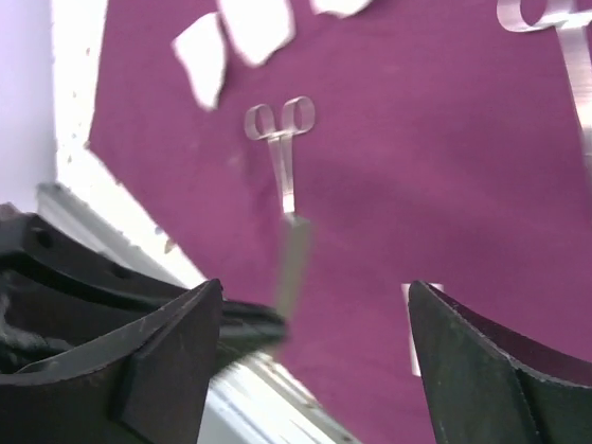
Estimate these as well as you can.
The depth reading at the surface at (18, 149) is 65.1 centimeters.
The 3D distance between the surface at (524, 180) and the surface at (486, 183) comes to 2.2 centimeters.
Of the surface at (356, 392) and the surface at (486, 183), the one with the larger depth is the surface at (356, 392).
